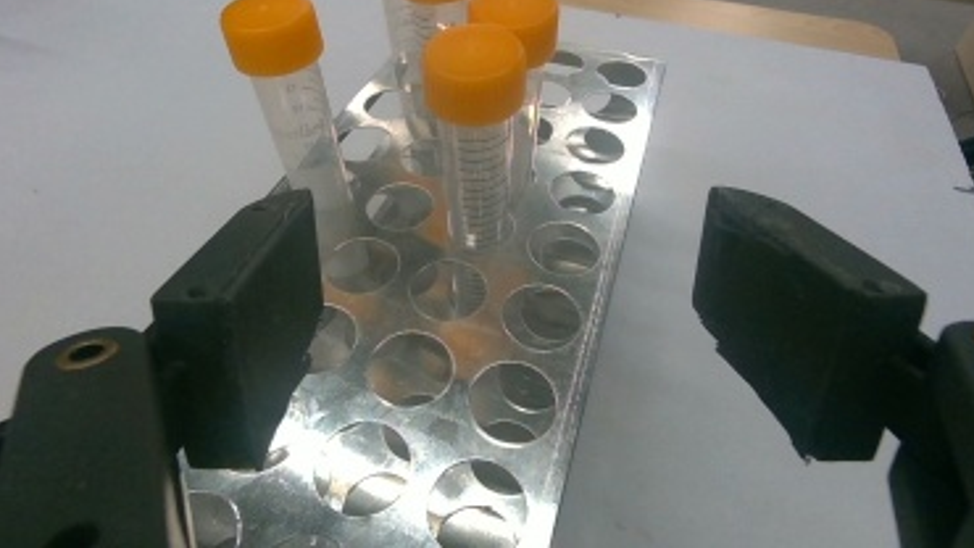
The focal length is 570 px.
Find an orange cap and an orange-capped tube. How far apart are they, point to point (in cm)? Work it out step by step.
Orange cap: pixel (269, 22), depth ≈ 12.1 cm
Orange-capped tube: pixel (475, 59), depth ≈ 11.0 cm
Gap across the image ≈ 4.5 cm
Depth gap = 12.1 − 11.0 = 1.1 cm
Straight-line distance = √(gap across the image² + depth gap²) = √(4.5² + 1.1²) = 4.6 cm
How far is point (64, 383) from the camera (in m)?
0.062
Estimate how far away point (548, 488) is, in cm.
10.9
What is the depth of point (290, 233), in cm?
8.9
